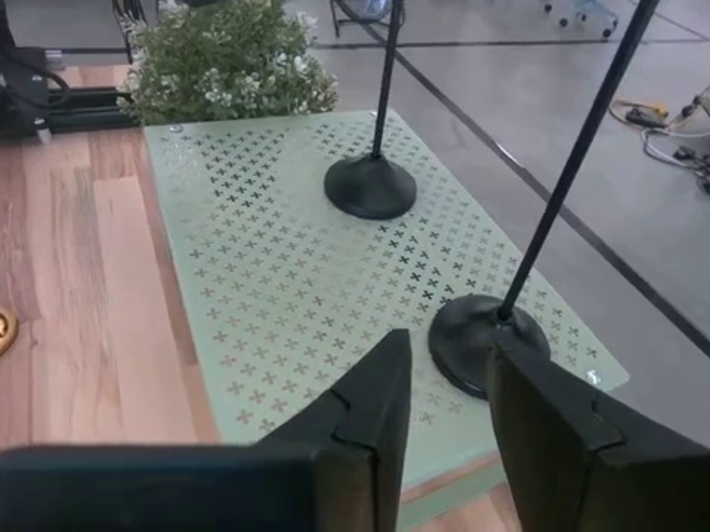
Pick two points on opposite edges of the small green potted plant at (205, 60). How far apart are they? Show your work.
Real size ≈ 14.3 cm
Edge pixels: (132, 66), (306, 54)
Apparent size = sqrt((306 - 132)^2 + (66 - 54)^2) = 174 px
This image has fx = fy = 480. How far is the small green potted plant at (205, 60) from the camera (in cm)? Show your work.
Depth = focal length * real size / apparent size = 480 * 14.3 / 174 = 39.4 cm
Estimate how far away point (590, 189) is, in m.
2.30
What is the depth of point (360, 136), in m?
0.41
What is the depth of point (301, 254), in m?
0.30
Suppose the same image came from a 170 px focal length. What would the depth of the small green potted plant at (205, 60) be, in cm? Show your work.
Depth = focal length * real size / apparent size = 170 * 14.3 / 174 = 14.0 cm
